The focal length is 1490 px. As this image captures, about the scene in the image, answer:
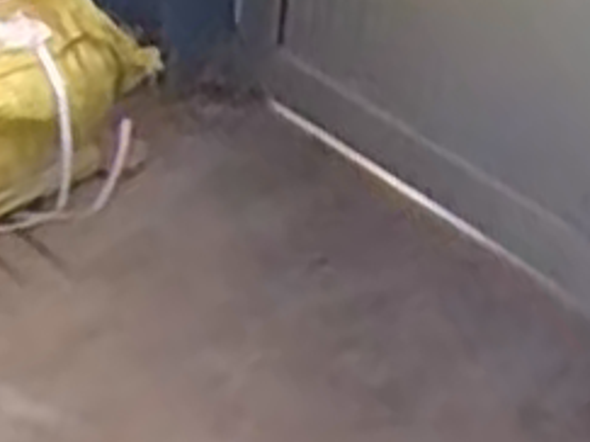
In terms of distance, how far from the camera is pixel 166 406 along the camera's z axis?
1.33m

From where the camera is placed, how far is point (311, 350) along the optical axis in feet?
4.75

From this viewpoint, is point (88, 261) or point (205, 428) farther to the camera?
point (88, 261)

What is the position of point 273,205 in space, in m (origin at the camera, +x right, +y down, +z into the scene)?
(-0.024, -0.017, 1.638)

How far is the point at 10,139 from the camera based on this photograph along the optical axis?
150.7 centimetres

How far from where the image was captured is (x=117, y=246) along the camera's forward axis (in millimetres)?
1545

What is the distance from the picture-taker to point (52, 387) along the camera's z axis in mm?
1360

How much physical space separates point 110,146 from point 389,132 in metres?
0.34

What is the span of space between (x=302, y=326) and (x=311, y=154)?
10.43 inches

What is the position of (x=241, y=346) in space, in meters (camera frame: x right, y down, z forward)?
(-0.053, 0.122, 1.462)

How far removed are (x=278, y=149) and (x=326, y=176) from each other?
0.225 ft

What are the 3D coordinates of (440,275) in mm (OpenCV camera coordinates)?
(149, 56, 1548)

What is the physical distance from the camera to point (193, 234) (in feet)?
5.21

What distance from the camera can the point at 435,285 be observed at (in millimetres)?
1536

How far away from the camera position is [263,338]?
1.47m

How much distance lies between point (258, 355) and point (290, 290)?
0.362 feet

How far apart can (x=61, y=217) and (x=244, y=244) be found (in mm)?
196

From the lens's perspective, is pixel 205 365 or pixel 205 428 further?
pixel 205 365

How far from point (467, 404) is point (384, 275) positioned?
223mm

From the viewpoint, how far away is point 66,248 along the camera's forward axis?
152.3 cm
